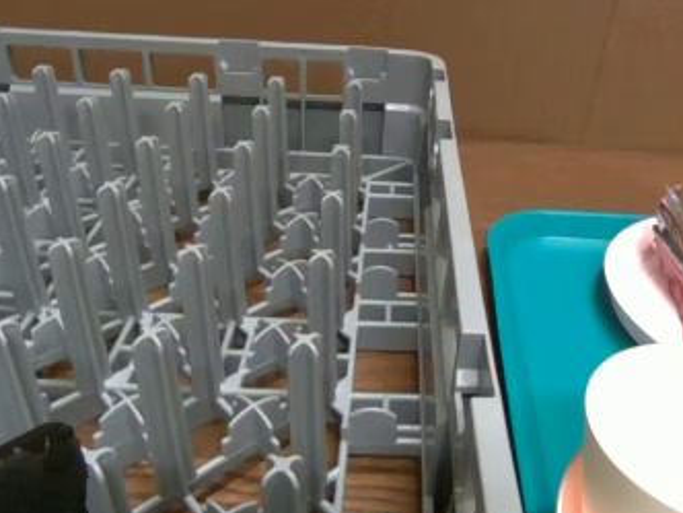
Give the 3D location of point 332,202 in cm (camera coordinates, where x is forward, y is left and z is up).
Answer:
(31.3, 0.4, 2.5)

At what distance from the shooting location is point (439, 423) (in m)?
0.255

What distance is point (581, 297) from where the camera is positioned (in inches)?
15.75

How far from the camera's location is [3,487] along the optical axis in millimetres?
82

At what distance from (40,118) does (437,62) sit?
271 millimetres

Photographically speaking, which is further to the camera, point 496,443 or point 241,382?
point 241,382

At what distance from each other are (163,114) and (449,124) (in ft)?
0.761

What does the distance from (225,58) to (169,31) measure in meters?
0.111

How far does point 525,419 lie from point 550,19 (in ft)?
1.189

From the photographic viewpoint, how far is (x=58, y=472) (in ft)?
0.308

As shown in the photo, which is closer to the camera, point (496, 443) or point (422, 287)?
point (496, 443)

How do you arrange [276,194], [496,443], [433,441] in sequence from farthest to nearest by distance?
[276,194] > [433,441] > [496,443]

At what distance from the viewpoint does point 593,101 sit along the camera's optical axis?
572mm

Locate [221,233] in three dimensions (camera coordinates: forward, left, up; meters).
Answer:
(0.339, 0.059, 0.012)

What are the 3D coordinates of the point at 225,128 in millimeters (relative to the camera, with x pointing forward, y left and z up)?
(509, 86, 96)

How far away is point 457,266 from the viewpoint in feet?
0.828

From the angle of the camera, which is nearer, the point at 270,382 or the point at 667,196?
the point at 270,382

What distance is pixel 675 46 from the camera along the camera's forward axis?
53.7cm

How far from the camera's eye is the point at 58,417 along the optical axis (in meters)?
0.314

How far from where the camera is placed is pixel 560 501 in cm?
22.6

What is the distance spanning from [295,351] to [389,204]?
253 mm

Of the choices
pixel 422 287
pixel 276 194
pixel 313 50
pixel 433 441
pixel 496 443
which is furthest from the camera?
pixel 313 50

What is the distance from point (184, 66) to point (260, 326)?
24.3 centimetres
